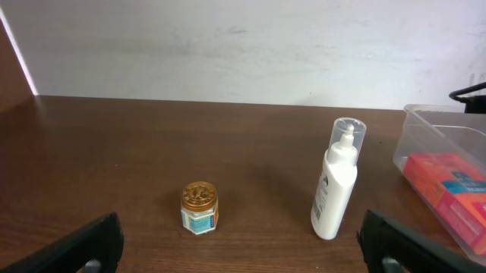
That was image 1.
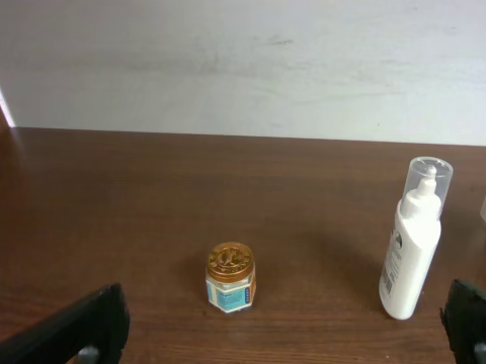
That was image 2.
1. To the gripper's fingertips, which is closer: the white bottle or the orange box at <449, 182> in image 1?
white bottle
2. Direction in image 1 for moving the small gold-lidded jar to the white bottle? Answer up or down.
up
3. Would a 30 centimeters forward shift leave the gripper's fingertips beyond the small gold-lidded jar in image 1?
Yep.
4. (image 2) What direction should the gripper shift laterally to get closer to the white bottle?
right
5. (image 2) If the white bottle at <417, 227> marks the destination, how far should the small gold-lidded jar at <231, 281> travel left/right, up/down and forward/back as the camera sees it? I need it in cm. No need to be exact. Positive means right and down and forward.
14, -5, -3
